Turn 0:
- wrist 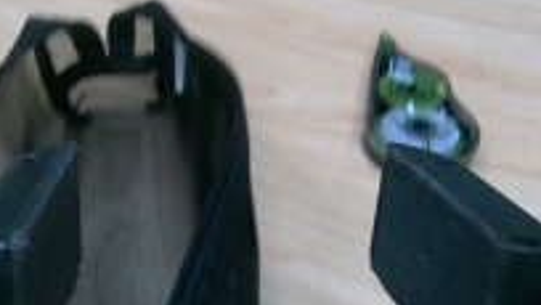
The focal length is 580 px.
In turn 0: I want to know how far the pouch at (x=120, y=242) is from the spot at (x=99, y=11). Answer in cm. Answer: Approx. 18.8 cm
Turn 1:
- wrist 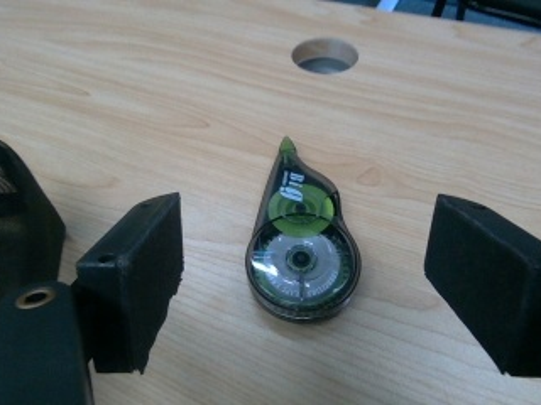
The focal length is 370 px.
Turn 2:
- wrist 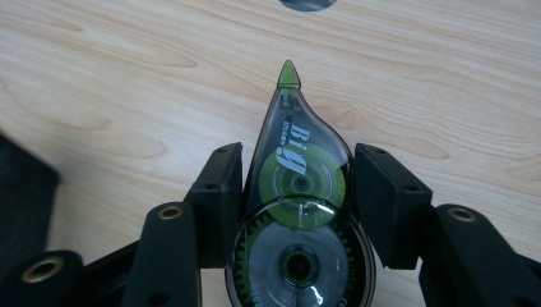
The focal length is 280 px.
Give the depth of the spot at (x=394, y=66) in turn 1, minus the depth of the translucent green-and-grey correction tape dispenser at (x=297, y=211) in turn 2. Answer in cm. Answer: 18.6 cm
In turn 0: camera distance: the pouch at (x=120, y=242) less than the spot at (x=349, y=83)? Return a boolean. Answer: True
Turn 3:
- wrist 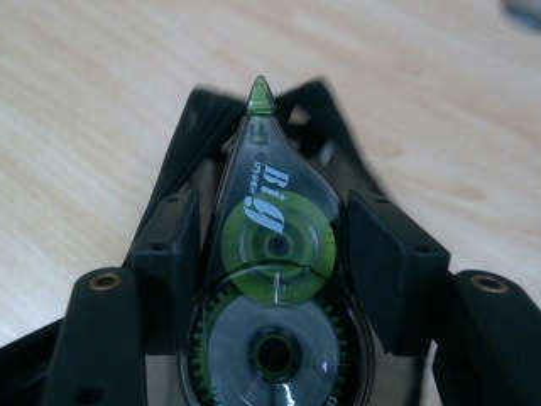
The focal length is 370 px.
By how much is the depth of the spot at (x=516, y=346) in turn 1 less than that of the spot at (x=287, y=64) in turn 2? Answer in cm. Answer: 4.3 cm
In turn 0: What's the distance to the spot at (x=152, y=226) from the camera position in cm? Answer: Approx. 23.8 cm
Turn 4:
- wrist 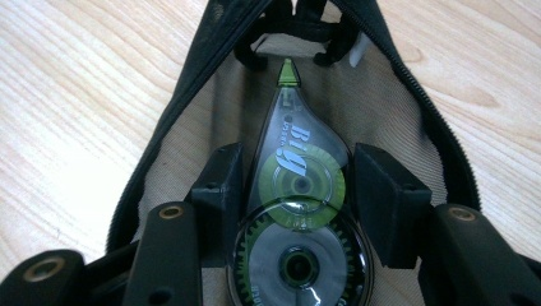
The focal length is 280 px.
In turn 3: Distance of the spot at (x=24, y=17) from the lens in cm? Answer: Approx. 26.1 cm
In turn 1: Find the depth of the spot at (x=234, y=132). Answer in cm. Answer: Approx. 22.9 cm
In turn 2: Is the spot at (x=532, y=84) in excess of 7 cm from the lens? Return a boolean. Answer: True
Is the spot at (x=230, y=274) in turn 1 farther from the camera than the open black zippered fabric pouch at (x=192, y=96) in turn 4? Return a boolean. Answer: True
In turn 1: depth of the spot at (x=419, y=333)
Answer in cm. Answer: Approx. 15.0 cm
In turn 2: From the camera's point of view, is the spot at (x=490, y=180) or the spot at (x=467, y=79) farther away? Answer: The spot at (x=467, y=79)
